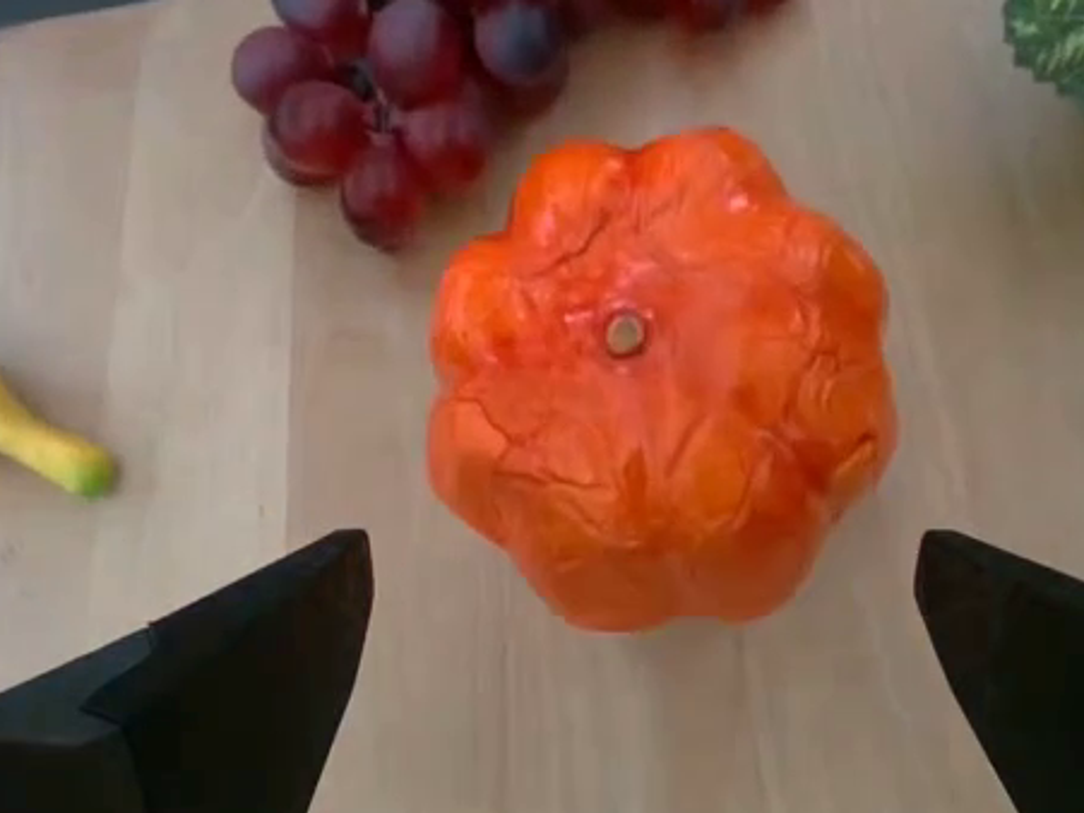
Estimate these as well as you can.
the orange-red ribbed fruit depth (from camera) = 4.2 in
object width the orange-red ribbed fruit = 2.6 in
